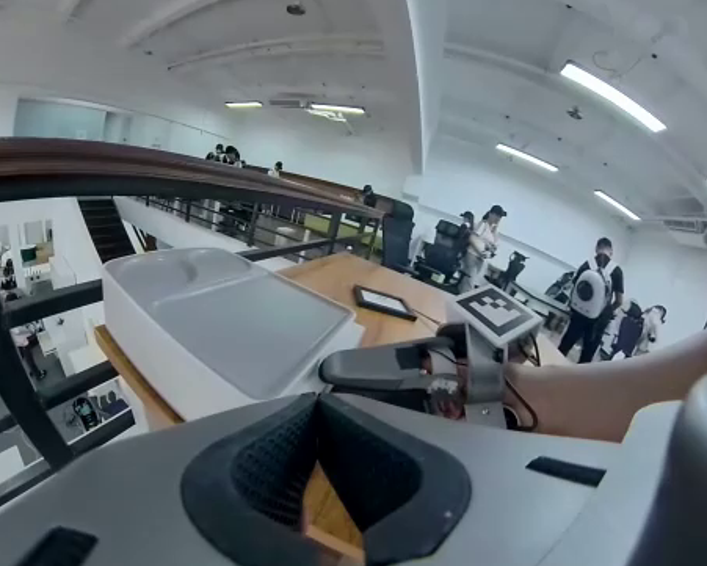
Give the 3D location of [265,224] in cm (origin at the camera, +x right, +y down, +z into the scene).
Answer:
(-128.0, -87.2, 329.0)

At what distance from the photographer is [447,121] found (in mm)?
4468

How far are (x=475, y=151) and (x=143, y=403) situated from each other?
6.264m

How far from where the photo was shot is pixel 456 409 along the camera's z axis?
0.564 feet

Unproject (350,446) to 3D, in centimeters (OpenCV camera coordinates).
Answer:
(0.1, 6.2, 8.1)

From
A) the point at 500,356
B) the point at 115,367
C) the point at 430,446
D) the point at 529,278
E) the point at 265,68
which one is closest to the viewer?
the point at 430,446

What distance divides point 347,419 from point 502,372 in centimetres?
12.5

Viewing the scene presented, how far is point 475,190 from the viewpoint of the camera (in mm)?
4945

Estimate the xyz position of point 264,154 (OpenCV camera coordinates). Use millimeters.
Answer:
(-2264, -3441, 5524)

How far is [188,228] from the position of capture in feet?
10.223

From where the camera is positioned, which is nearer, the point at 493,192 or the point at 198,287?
the point at 198,287

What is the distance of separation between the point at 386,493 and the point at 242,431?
0.174ft

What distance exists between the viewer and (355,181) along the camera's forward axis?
5452 millimetres

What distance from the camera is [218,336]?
17.2 cm

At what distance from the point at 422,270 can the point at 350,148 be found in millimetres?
4122

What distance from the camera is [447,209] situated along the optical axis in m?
5.184

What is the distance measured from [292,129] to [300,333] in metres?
6.622

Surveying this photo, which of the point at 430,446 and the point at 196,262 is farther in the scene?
the point at 196,262

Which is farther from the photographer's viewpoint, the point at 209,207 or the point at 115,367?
the point at 209,207

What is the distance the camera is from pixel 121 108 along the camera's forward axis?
2857 millimetres

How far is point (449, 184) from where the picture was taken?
16.591 feet

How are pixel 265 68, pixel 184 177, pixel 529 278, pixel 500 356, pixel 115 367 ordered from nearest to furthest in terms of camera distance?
pixel 500 356, pixel 115 367, pixel 184 177, pixel 265 68, pixel 529 278

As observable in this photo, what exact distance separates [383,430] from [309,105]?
6251mm
